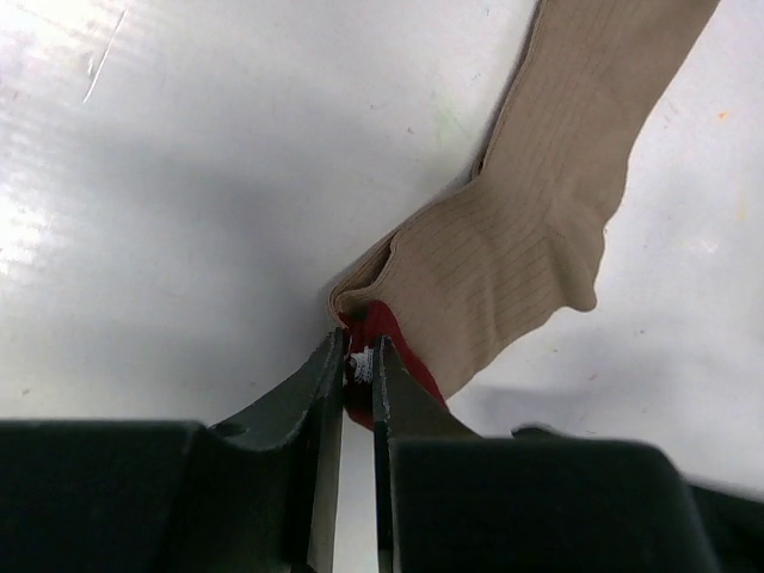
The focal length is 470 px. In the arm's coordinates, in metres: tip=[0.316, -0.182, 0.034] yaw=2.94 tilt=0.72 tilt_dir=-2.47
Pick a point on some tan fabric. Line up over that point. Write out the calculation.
Tan fabric: pixel (475, 271)
Where the gripper would land: (338, 324)
Error right in the image ~ 0.063 m
Error up in the image ~ 0.009 m
Image right, in the arm's axes = (cos(yaw), sin(yaw)) = (cos(2.94), sin(2.94)) = (-0.980, 0.200)
Image up, in the arm's axes = (-sin(yaw), cos(yaw)) = (-0.200, -0.980)
Move = error right * image right + error up * image up = 0.063 * (-0.980, 0.200) + 0.009 * (-0.200, -0.980) = (-0.064, 0.004) m
New position = tip + move = (0.316, -0.182) + (-0.064, 0.004) = (0.252, -0.178) m
Distance to move = sqrt((-0.064)**2 + 0.004**2) = 0.064 m
Lined up before the move (within 0.02 m)? 0.064 >= 0.02, so no
